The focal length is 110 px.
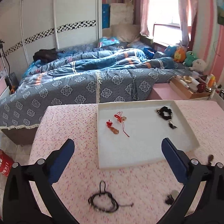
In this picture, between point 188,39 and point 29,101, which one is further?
point 188,39

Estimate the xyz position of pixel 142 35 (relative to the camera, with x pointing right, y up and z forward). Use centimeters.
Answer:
(59.9, 153.8, 165.9)

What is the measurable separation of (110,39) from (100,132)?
218.6 centimetres

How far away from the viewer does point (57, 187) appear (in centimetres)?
21.4

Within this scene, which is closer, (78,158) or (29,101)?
(78,158)

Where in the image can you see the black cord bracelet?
(102, 202)

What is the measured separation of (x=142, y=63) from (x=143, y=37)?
53.13 inches

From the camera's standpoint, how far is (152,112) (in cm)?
40.6

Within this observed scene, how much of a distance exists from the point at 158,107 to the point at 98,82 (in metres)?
0.41

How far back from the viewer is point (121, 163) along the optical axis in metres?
0.28

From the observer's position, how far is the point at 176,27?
1075mm

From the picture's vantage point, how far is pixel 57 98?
66.5 cm

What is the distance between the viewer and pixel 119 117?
38.2 centimetres

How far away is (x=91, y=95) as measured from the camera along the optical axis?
2.326 ft

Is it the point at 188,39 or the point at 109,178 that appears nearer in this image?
the point at 109,178

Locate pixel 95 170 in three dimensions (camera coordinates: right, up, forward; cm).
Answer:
(-4.8, -16.3, 26.1)

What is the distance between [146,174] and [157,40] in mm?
2297

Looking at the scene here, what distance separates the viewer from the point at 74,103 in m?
0.72
